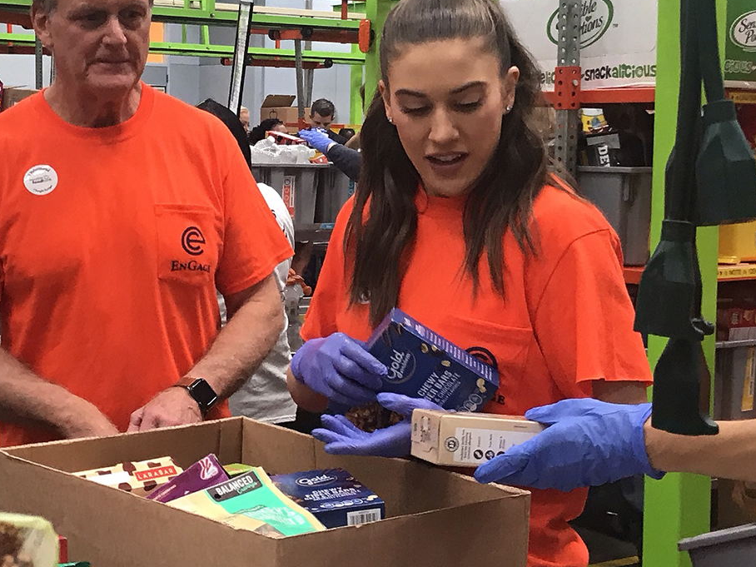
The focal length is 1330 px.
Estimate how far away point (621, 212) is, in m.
4.29
